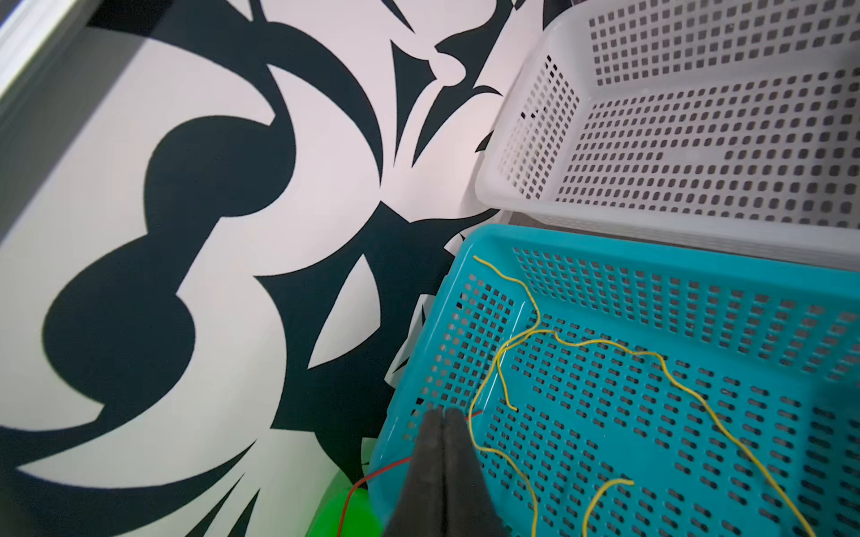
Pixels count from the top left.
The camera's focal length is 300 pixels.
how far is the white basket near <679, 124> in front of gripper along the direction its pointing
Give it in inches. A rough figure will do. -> Around 11 in forward.
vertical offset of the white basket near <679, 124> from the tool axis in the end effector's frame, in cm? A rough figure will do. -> It's 6 cm up.
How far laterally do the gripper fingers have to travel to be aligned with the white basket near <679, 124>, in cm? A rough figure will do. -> Should be 26 cm to the right.
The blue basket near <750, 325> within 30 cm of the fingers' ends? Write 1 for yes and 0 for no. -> 1
